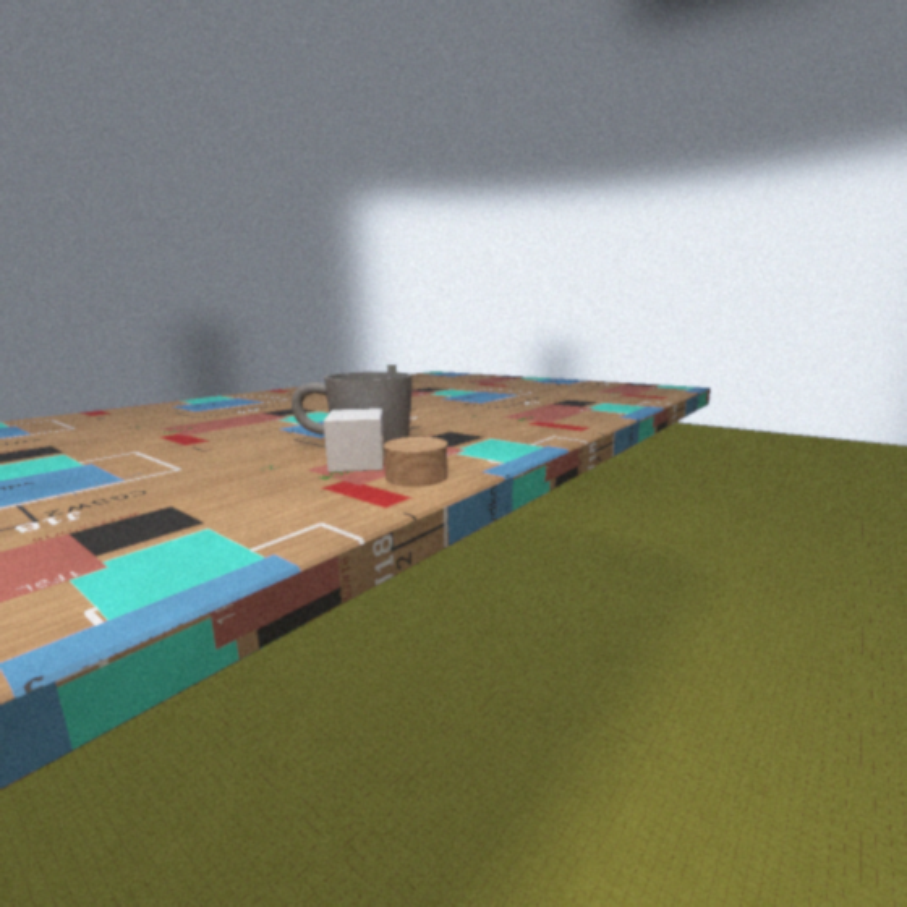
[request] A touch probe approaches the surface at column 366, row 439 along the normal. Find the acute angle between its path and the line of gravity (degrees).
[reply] 90
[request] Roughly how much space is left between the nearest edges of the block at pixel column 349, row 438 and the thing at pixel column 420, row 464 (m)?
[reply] 0.01
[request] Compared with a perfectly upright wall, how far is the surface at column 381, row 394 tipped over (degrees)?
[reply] 3
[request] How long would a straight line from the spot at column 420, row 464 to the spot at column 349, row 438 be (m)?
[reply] 0.07
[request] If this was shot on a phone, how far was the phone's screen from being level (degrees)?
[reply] 75
